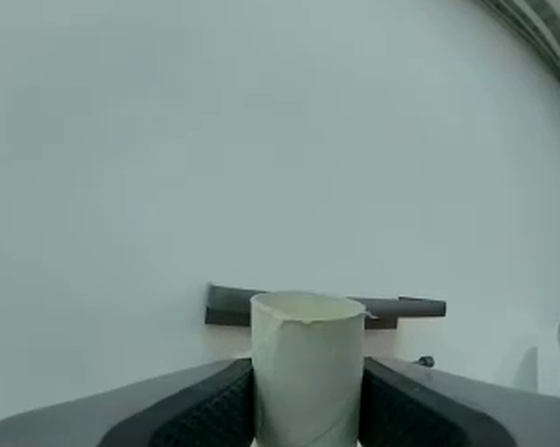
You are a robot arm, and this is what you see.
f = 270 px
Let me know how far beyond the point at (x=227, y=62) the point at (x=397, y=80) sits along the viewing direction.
133 millimeters
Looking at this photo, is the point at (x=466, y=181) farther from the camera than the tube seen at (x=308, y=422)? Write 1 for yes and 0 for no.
1
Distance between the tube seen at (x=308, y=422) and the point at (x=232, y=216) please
313 millimeters
